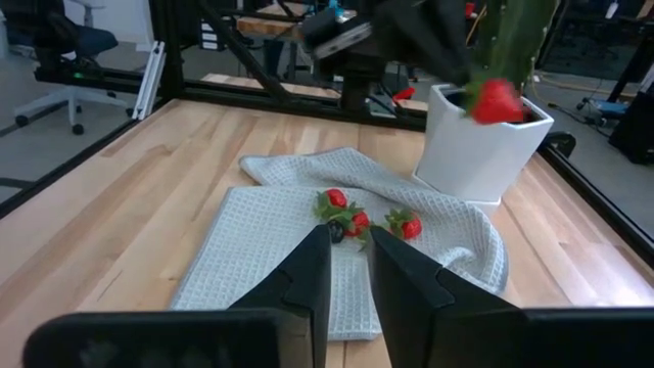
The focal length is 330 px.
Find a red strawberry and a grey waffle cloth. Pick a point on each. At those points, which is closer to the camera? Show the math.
Red strawberry: at (498, 108), depth: about 23.2 cm
Grey waffle cloth: at (264, 221), depth: about 37.7 cm
Comparison: 23.2 < 37.7
Closer to the camera: red strawberry
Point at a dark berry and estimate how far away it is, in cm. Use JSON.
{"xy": [337, 229], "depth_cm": 35.9}
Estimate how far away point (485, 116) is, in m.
0.236
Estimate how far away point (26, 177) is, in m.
1.724
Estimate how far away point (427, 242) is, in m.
0.376
